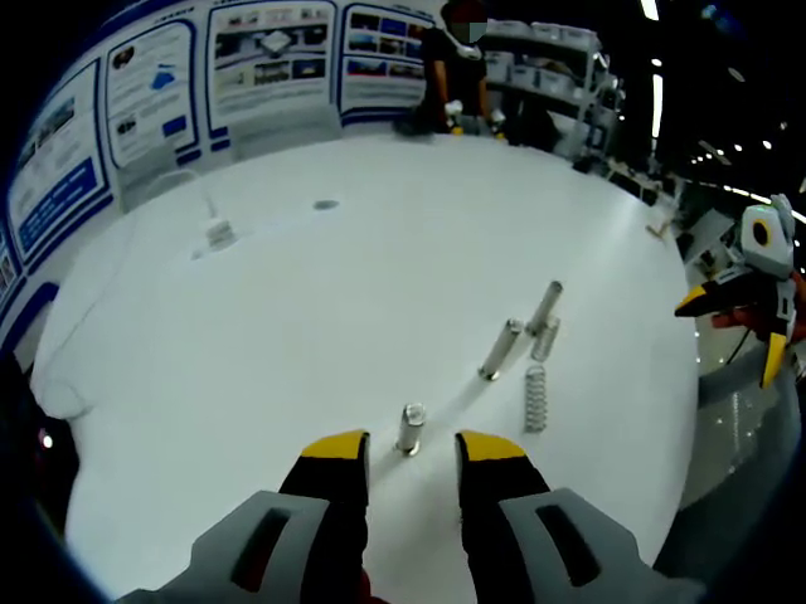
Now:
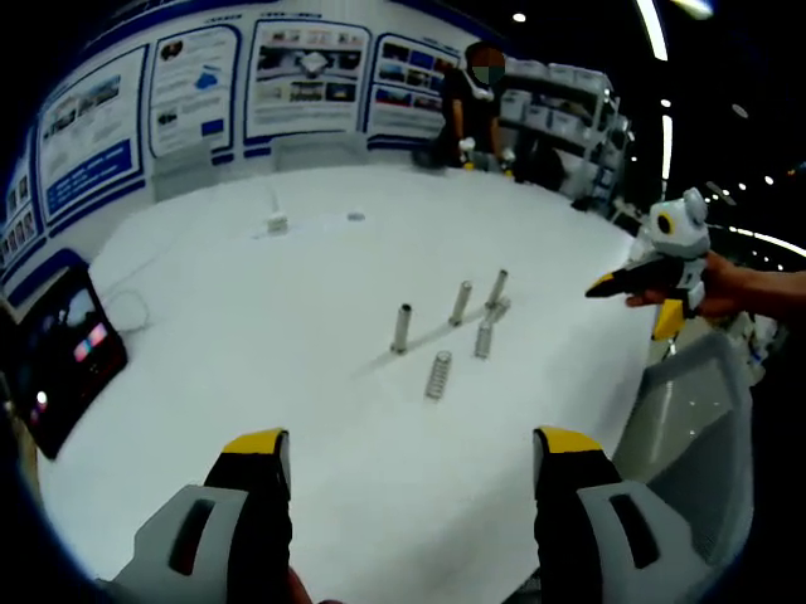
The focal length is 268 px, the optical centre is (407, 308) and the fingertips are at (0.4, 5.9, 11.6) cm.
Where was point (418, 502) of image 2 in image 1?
out of view
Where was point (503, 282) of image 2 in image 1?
[553, 299]
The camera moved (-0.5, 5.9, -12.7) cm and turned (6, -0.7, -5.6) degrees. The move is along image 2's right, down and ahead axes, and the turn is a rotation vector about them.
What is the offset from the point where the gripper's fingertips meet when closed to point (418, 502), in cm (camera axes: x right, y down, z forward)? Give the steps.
In image 1: out of view, so can't triangulate
Depth by eye ~ 15.9 cm
Right of the camera ~ 0.9 cm
Down from the camera ~ 14.3 cm
From the fingertips = (right, down, depth) - fingertips = (0.9, 14.3, 15.9) - (0.4, 5.9, 11.6) = (0.5, 8.4, 4.3) cm
Would the fingertips close on that exact spot? no
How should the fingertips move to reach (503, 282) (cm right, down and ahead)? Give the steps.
In image 1: (553, 299)
Lens distortion: large, but it mostly cancels out here
Corrected for the turn = (553, 299) rotated by (-6, 0.7, 5.6) degrees = (557, 342)
Disparity in y = 342 - 282 = 60 px
Pixels from centre = 342 - 308 = 34 px
Depth = (focal length * move down - pixels from centre * move ahead) / disparity = (268 * 5.9 - 34 * (-12.7)) / 60 = (1581.2 - (-431.8)) / 60 = 2013 / 60 = 33.5 cm
Right of the camera ~ 12.6 cm
Down from the camera ~ -3.4 cm
From the fingertips = (right, down, depth) - fingertips = (12.6, -3.4, 33.5) - (0.4, 5.9, 11.6) = (12.2, -9.3, 21.9) cm
Would the fingertips close on that exact spot? no
